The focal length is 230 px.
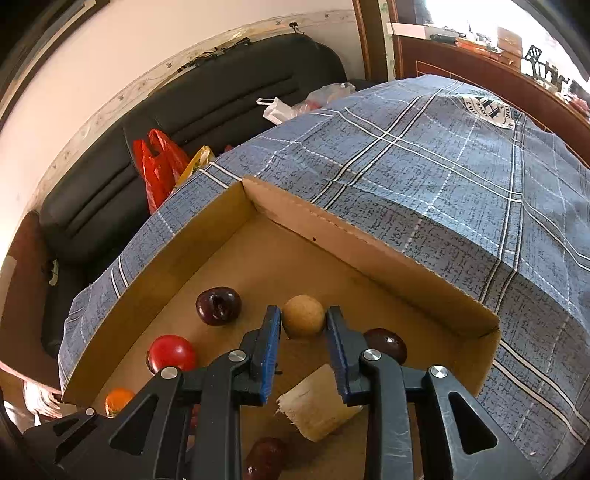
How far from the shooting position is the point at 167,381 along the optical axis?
0.060 metres

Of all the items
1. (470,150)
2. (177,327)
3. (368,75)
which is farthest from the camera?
(368,75)

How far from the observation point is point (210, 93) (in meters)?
0.719

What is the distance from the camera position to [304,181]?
0.660 feet

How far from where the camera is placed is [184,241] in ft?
0.518

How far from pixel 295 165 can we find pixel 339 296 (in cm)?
13.3

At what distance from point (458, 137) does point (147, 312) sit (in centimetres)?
38.0

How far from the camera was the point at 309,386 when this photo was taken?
0.301ft

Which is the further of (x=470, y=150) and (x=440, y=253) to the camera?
(x=470, y=150)

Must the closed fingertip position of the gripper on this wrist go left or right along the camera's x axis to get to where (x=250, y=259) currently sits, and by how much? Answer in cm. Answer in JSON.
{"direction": "left", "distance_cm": 3.9}

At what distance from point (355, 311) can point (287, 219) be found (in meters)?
0.081

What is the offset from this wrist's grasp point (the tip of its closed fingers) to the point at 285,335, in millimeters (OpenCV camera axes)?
(-10, 13, 3)

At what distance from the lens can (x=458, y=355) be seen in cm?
10.1

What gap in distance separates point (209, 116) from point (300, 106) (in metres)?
0.384

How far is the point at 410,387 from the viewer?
0.210 feet

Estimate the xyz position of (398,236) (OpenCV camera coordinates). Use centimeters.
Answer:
(7.1, -1.3, 15.4)

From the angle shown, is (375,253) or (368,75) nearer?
(375,253)

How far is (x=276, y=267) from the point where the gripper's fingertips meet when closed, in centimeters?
4.5

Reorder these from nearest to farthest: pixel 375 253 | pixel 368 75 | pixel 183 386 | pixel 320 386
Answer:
1. pixel 183 386
2. pixel 320 386
3. pixel 375 253
4. pixel 368 75

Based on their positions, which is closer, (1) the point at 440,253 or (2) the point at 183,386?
(2) the point at 183,386

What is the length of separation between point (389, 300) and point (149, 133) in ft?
3.453

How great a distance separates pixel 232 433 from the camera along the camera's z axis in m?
0.046

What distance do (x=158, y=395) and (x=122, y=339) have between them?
0.137m

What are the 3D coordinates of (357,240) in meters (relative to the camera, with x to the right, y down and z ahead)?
(0.032, -0.007, 0.125)

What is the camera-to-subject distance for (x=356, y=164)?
201 millimetres

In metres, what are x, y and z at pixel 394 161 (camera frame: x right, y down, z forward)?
(0.091, -0.090, 0.196)

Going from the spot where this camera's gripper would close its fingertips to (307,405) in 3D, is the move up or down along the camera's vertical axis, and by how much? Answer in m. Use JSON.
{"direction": "down", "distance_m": 0.032}
